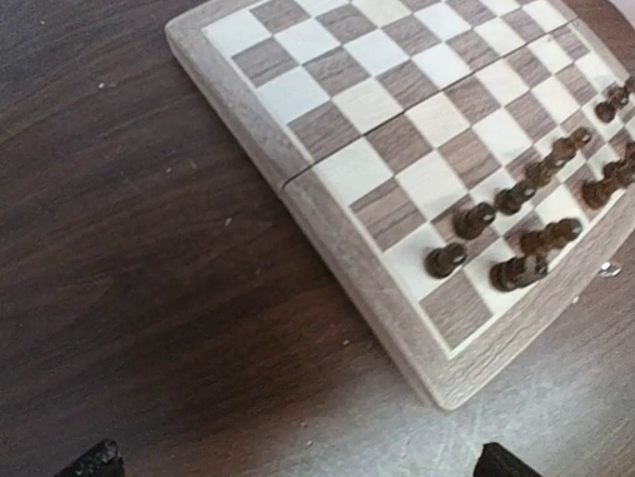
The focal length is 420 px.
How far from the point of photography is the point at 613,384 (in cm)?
22.0

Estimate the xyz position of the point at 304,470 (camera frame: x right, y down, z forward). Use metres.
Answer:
(-0.006, 0.121, 0.199)

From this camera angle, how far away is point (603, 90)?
9.94 inches

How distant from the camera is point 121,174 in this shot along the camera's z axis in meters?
0.237

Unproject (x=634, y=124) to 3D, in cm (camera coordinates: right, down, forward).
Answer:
(23.8, -8.7, 24.8)

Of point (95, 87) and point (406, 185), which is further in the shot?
point (95, 87)

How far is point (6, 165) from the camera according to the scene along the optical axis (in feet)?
0.768

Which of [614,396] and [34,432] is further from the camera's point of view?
[614,396]

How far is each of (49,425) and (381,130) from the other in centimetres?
25.5

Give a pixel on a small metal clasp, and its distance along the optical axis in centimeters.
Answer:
(608, 268), 23.1 centimeters

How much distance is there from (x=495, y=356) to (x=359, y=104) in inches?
6.06

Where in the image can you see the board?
(354,268)

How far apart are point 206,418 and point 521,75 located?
28.6cm

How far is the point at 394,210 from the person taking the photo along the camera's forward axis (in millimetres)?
213

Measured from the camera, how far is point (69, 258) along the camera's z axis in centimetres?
22.0

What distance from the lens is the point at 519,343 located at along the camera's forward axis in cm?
19.9

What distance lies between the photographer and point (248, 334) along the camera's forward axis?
0.217 metres

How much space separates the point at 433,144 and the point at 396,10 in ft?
0.345

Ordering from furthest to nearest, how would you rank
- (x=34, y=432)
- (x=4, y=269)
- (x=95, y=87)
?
(x=95, y=87) > (x=4, y=269) > (x=34, y=432)
